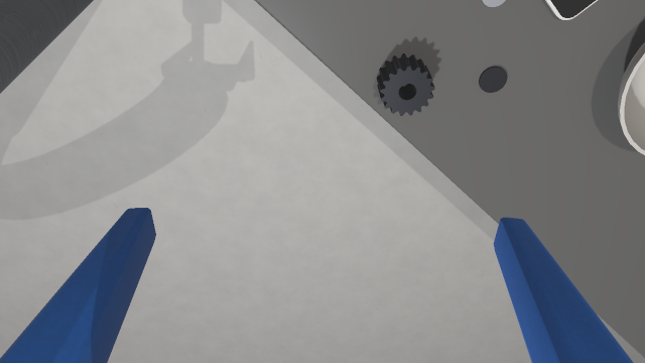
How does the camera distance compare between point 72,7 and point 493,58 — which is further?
point 72,7

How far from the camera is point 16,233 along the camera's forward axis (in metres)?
1.587

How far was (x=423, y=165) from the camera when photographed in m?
1.499

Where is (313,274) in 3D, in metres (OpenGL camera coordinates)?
(-0.028, -0.301, -1.733)

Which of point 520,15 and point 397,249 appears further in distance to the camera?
point 397,249

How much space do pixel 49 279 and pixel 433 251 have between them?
1.220 meters

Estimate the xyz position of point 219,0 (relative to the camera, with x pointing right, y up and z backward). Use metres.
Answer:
(-0.234, 0.409, -1.213)

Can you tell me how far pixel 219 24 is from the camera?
124.5cm

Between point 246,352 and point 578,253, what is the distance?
1611 millimetres

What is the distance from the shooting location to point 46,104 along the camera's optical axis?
1347mm

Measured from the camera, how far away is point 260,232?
63.76 inches

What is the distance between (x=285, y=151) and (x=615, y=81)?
1083 mm

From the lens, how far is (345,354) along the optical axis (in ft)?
6.494

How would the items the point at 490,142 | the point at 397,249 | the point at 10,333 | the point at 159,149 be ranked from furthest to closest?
1. the point at 10,333
2. the point at 397,249
3. the point at 159,149
4. the point at 490,142

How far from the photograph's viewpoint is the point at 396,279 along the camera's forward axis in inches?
69.30

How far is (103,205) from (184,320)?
52.9 centimetres

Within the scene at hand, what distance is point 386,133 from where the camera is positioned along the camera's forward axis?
1.433 metres
